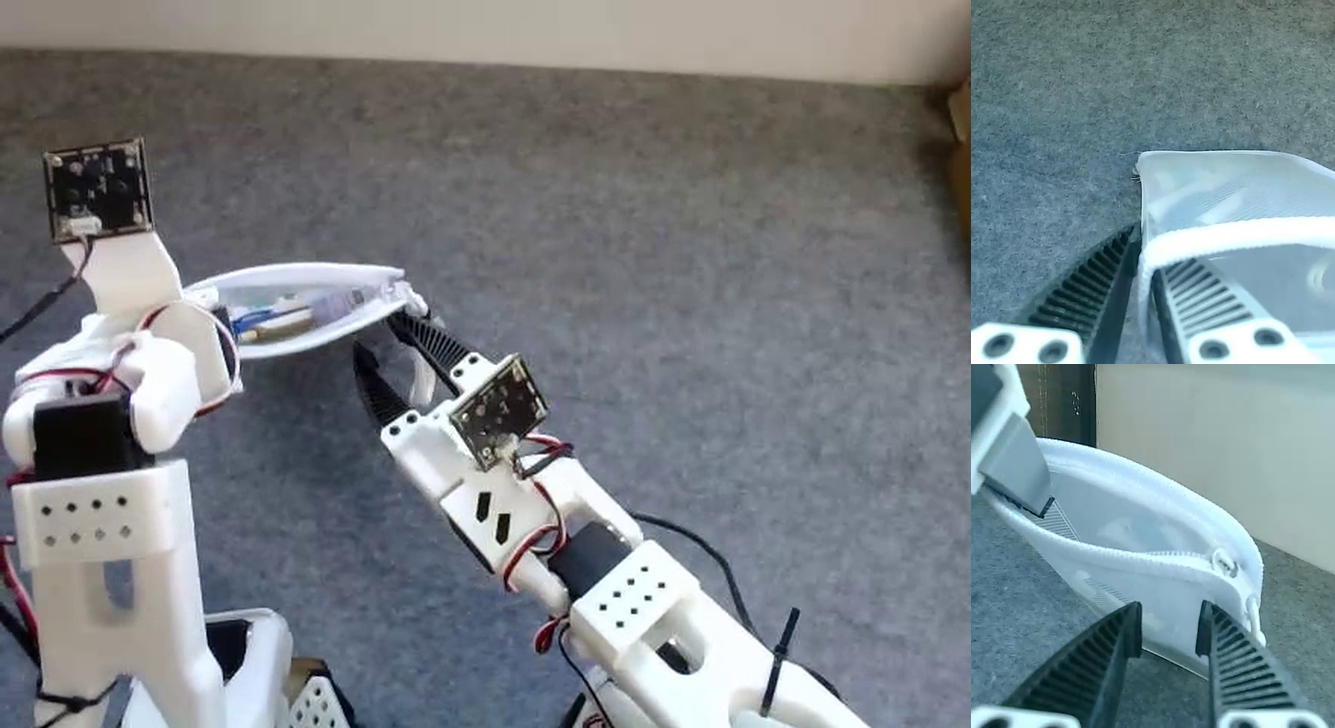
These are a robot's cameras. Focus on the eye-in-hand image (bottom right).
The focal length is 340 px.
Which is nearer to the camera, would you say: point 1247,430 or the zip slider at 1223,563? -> the zip slider at 1223,563
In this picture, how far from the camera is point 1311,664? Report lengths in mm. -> roughly 299 millimetres
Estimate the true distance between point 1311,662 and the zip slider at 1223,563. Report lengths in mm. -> roughly 220 millimetres
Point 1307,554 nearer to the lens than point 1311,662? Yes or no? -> no
